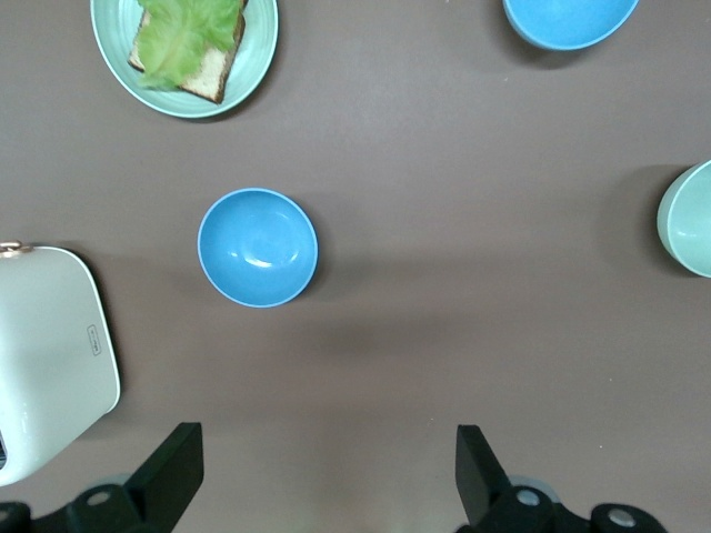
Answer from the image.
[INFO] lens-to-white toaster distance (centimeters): 47
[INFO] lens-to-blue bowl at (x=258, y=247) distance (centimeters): 52
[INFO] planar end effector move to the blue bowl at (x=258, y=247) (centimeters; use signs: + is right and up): -11, 6
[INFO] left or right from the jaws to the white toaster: left
